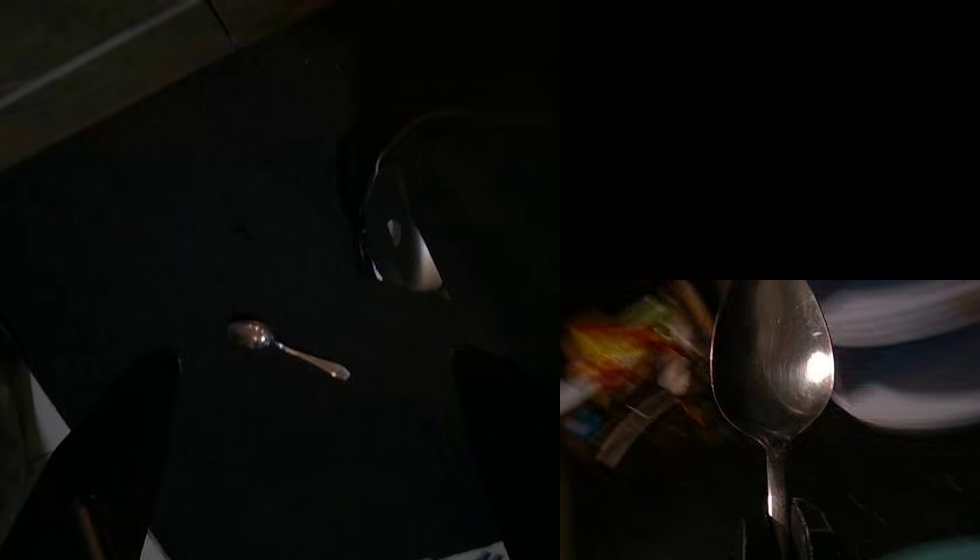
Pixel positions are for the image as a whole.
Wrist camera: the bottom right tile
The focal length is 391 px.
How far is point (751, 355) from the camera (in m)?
0.13
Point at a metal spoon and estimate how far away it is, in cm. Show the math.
Position in the image: (771, 349)
Opposite edges: (721, 411), (821, 411)
Span in pixels = 821 - 721 = 100 px
Actual span ≈ 3.3 cm
Depth = focal length × actual span / span in pixels = 391 × 3.3 / 100 = 12.9 cm
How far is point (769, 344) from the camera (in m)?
0.13
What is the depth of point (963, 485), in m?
0.30
